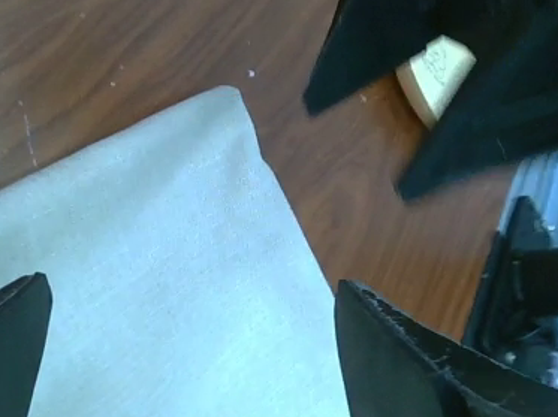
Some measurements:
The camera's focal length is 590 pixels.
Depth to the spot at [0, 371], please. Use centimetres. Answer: About 11.0 cm from the camera.
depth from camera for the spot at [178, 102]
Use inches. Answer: About 12.8 in.
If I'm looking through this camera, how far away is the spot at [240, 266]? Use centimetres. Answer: I'd estimate 32.7 cm.
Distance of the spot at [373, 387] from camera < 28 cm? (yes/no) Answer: Yes.
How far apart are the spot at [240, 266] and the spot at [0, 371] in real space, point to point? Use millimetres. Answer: 220 mm
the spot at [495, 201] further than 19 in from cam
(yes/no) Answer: Yes.
